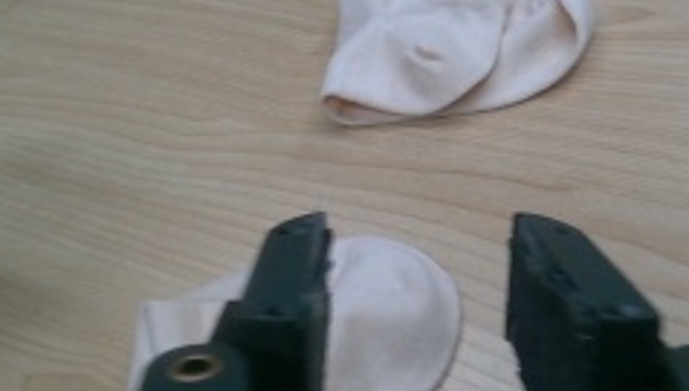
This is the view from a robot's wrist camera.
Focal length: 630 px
1. Does the spot at pixel (253, 192) appear closer to the camera than the spot at pixel (68, 169) in this picture? (Y/N)
Y
2. Going by depth from the camera, is the spot at pixel (687, 354) the nearer one relative to the spot at pixel (363, 265)? (Y/N)
Y
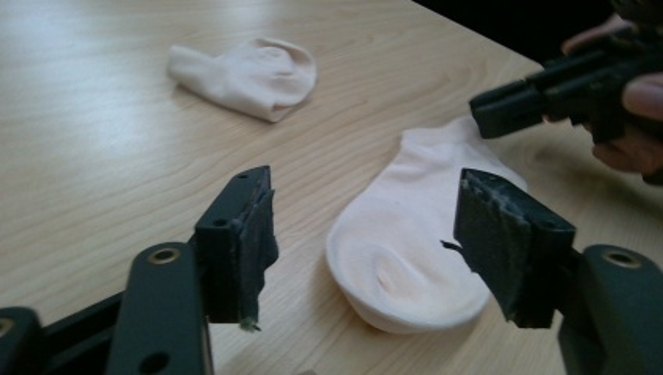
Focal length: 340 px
3. Does the spot at pixel (505, 349) appear closer to the camera than the spot at pixel (290, 77) in this picture? (Y/N)
Y
4. Going by depth from the camera, is the spot at pixel (222, 30) the nearer one relative to the spot at pixel (129, 74)? (Y/N)
N
